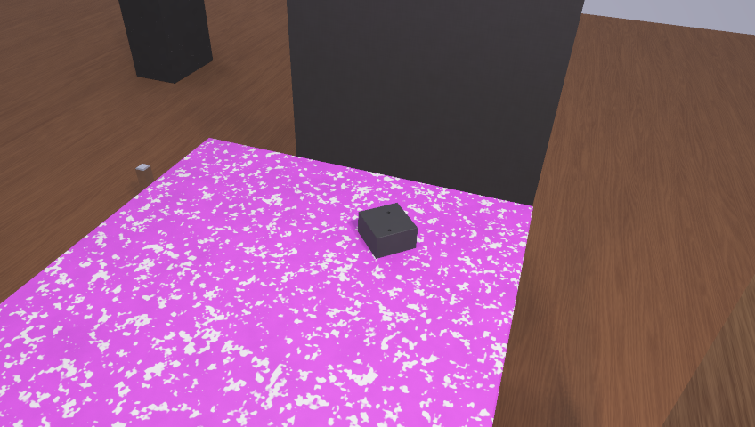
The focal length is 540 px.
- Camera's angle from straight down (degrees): 53°
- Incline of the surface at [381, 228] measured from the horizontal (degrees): 0°
